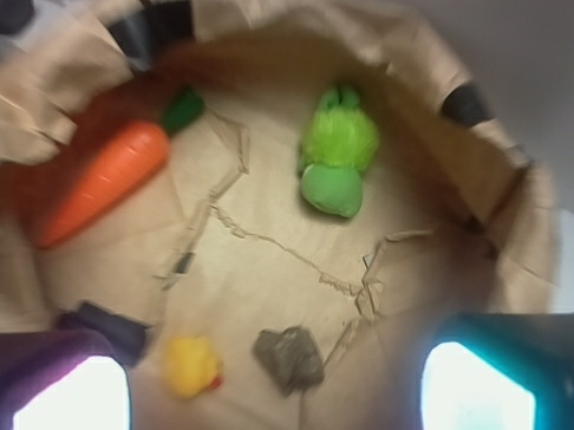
Prompt: Estimate the distance from the camera to the yellow duck seen at (191, 359).
1) 25.5 in
2) 4.4 in
3) 7.9 in
4) 14.2 in
Response: 3

Prompt: Let's figure out how wide the yellow duck seen at (191, 359) is.
1) 2.3 in
2) 4.3 in
3) 1.2 in
4) 0.6 in
Response: 3

